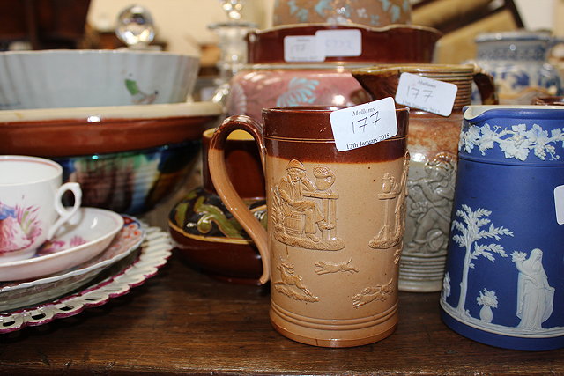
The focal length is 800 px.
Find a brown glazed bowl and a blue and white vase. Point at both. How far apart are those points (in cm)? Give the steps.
Brown glazed bowl: pixel (370, 40), depth ≈ 63.3 cm
Blue and white vase: pixel (519, 65), depth ≈ 94.5 cm
Difference in the image plane ≈ 21.2 cm
Depth difference = 94.5 - 63.3 = 31.2 cm
Total distance = sqrt(difference in the image plane^2 + depth difference^2) = sqrt(21.2^2 + 31.2^2) = 37.7 cm
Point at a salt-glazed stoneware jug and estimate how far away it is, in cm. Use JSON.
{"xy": [323, 224], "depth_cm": 50.4}
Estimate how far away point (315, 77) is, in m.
0.63
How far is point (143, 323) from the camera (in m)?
0.56
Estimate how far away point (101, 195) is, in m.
0.67
